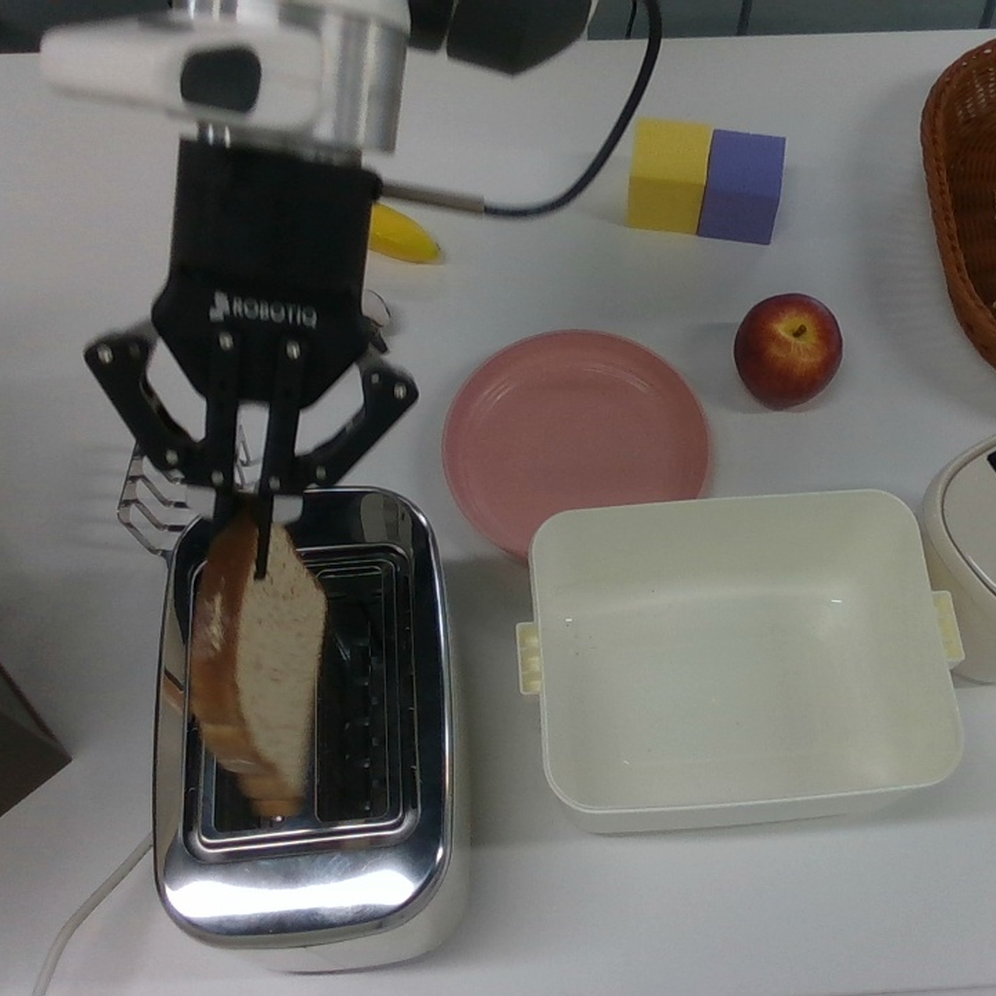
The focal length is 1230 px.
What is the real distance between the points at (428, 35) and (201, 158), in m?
0.14
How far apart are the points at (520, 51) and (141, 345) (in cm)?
21.6
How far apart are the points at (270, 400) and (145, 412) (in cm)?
4.8
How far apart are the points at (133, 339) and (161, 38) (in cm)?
13.2
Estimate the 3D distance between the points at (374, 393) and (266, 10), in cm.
15.0
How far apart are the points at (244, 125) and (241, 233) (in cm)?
4.0
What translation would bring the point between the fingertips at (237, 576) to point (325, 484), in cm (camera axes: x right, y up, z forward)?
4.0, 3.8, -1.4
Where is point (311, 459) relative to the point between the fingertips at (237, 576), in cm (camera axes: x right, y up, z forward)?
3.2, 4.9, -0.3
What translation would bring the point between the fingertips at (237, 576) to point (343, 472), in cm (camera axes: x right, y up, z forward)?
4.8, 4.4, -1.3
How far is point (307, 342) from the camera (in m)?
0.49
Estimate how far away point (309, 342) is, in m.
0.49
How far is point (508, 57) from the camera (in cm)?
56.6
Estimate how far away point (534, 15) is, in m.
0.54
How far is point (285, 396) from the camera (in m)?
0.49
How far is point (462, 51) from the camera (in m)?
0.56
